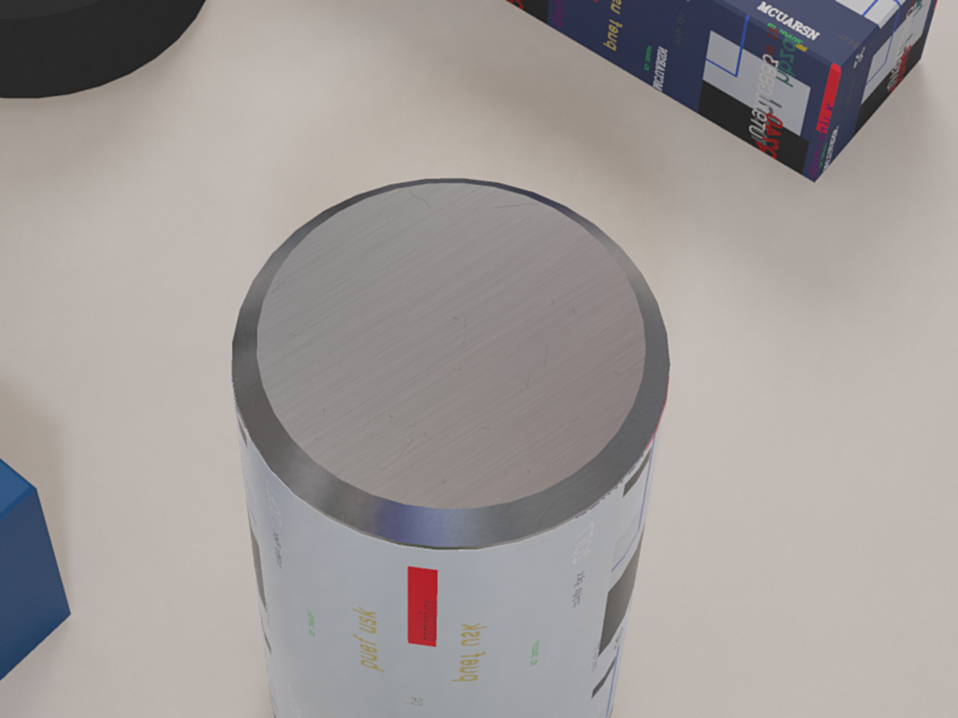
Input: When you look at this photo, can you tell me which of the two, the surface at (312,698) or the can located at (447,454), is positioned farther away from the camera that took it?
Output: The surface at (312,698).
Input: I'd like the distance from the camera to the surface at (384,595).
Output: 13.8 inches.
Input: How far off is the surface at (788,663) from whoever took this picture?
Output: 18.0 inches.
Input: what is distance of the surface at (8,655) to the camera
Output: 17.5 inches.
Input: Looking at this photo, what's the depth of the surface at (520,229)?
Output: 14.2 inches.
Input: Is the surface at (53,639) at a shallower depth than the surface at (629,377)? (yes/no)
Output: No.
